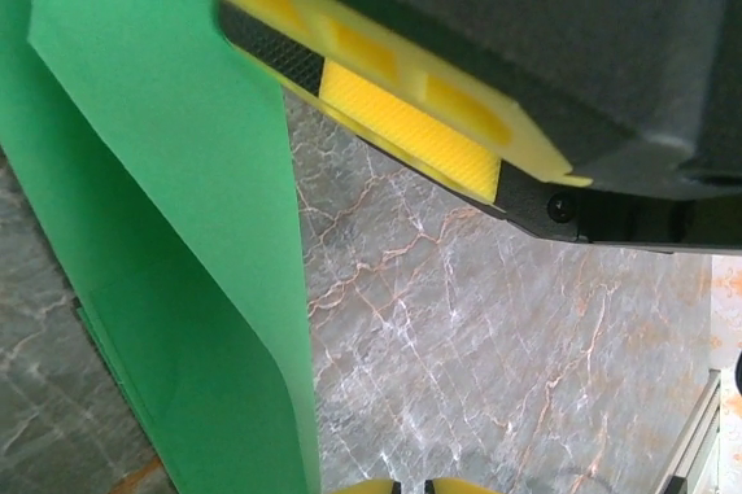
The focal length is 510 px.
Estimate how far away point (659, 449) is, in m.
0.382
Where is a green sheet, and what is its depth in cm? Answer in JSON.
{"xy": [157, 182], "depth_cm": 8.6}
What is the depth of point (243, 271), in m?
0.100
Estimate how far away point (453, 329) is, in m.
0.159
